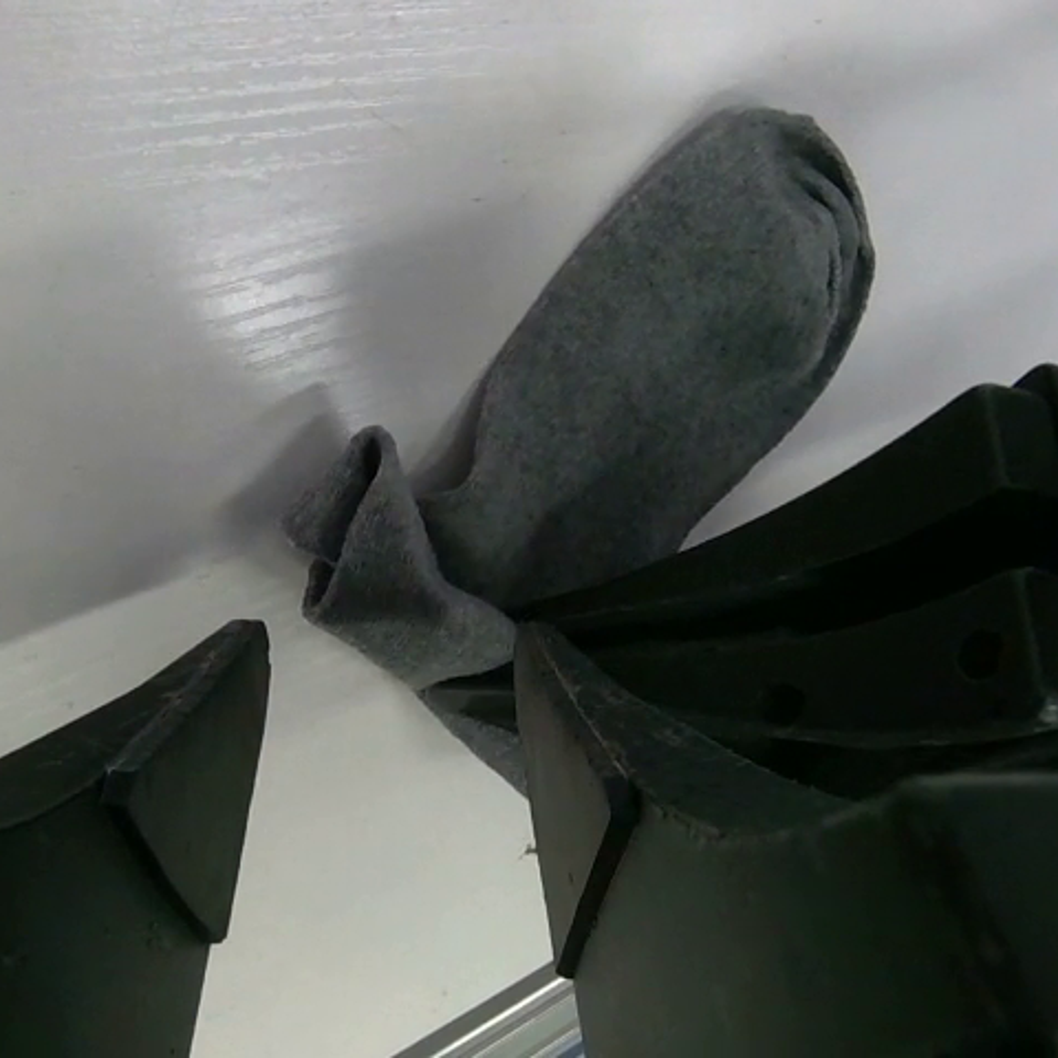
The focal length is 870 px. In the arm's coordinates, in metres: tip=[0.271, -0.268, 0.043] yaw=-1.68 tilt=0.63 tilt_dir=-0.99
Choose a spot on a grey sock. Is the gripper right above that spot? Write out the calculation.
Grey sock: pixel (697, 320)
Spot straight below the gripper: (357, 600)
Gap right in the image ≈ 0.091 m
Gap up in the image ≈ 0.036 m
Image right, in the arm's axes = (cos(yaw), sin(yaw)) = (cos(-1.68), sin(-1.68)) = (-0.109, -0.994)
Image up, in the arm's axes = (-sin(yaw), cos(yaw)) = (0.994, -0.109)
Move = gap right · image right + gap up · image up = 0.091 · (-0.109, -0.994) + 0.036 · (0.994, -0.109) = (0.026, -0.094) m
Goal = tip + move = (0.271, -0.268) + (0.026, -0.094) = (0.297, -0.362) m
Distance to move = √(0.026² + (-0.094)²) = 0.098 m
Lined up (within 0.02 m)? 0.098 ≥ 0.02, so no
